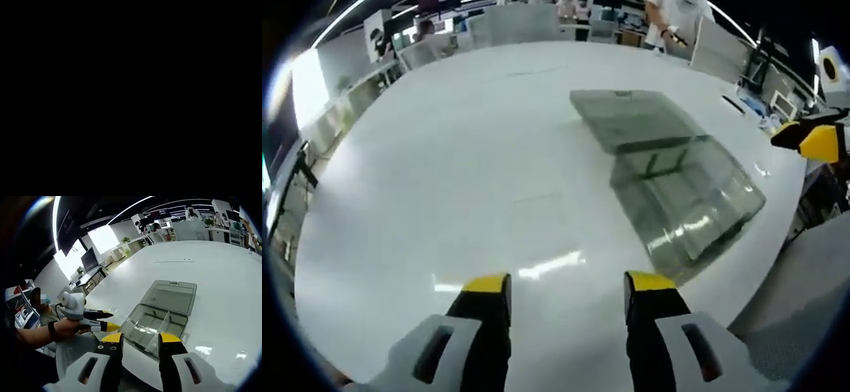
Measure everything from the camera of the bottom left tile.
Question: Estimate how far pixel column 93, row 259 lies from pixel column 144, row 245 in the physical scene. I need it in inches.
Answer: 157.6

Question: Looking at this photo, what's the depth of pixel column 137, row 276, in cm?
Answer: 52.8

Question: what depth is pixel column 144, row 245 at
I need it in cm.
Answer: 396.9

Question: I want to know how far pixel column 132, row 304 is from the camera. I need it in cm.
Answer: 36.1

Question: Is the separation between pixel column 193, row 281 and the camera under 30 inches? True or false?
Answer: true

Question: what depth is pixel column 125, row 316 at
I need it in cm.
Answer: 32.9

